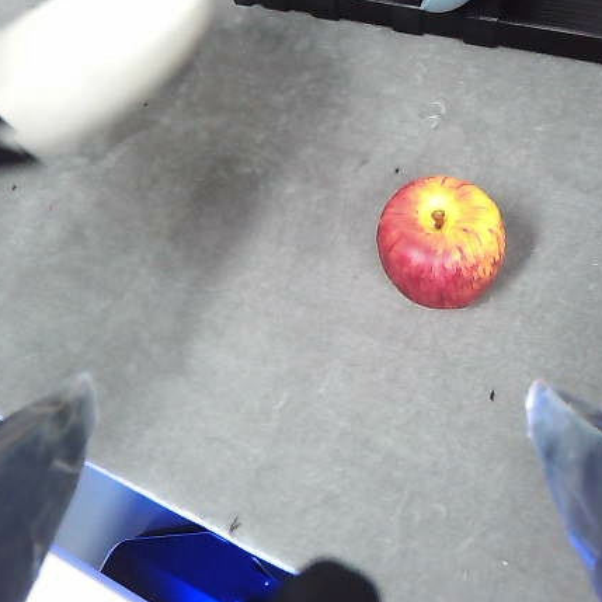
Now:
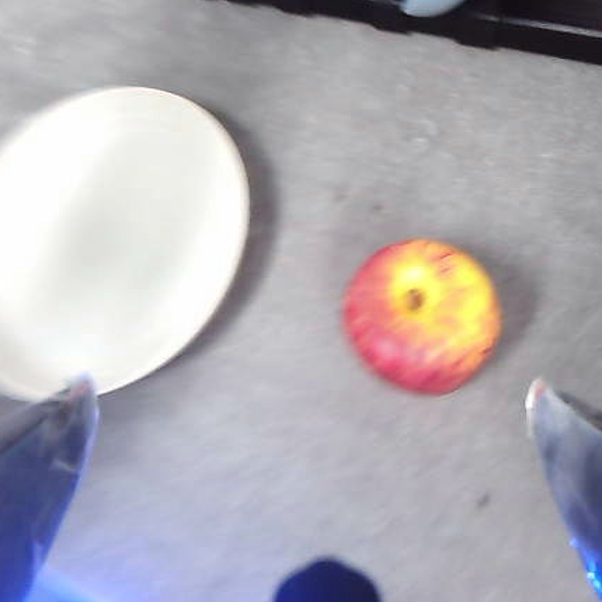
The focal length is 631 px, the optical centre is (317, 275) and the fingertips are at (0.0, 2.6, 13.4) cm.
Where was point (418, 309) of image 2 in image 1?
[441, 226]
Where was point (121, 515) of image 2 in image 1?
[176, 418]
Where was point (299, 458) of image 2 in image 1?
[333, 367]
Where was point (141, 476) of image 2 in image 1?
[193, 385]
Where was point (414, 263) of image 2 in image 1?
[437, 190]
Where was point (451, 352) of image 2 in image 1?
[468, 258]
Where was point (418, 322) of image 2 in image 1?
[441, 234]
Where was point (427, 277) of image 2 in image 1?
[448, 200]
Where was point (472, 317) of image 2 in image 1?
[485, 230]
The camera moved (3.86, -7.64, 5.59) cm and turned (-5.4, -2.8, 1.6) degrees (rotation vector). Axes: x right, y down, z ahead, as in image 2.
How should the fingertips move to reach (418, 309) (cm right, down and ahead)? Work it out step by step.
Match in image 1: (441, 226)
Lens distortion: small
With the camera's turn undone = (441, 226) rotated by (5.4, 2.8, -1.6) degrees = (473, 161)
Shift in y = 161 − 309 = -148 px
Pixels from centre = 161 − 275 = -114 px
Depth = (focal length × move down − pixels from centre × move ahead) / shift = (631 × (-7.64) − (-114) × 5.59) / (-148) = (-4820.84 − (-637.26)) / (-148) = -4183.58 / (-148) = 28.3 cm
Right of the camera = (x − centre x) × depth / focal length = (418 − 317) × 28.3 / 631 = 4.5 cm
Down from the camera = (y − centre y) × depth / focal length = (309 − 275) × 28.3 / 631 = 1.5 cm
From the fingertips = (right, down, depth) − fingertips = (4.5, 1.5, 28.3) − (0.0, 2.6, 13.4) = (4.5, -1.1, 14.9) cm
If I closed now, would that point be between the fingertips? no
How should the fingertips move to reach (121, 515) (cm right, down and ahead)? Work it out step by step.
Match in image 1: (176, 418)
Lens distortion: small
With the camera's turn undone = (176, 418) rotated by (5.4, 2.8, -1.6) degrees = (213, 359)
Shift in y = 359 − 515 = -156 px
Pixels from centre = 359 − 275 = 84 px
Depth = (focal length × move down − pixels from centre × move ahead) / shift = (631 × (-7.64) − 84 × 5.59) / (-156) = (-4820.84 − 469.56) / (-156) = -5290.4 / (-156) = 33.9 cm
Right of the camera ≈ -10.4 cm
Down from the camera ≈ 12.8 cm
From the fingertips = (right, down, depth) − fingertips = (-10.4, 12.8, 33.9) − (0.0, 2.6, 13.4) = (-10.4, 10.2, 20.5) cm
If I closed now, would that point be between the fingertips? no
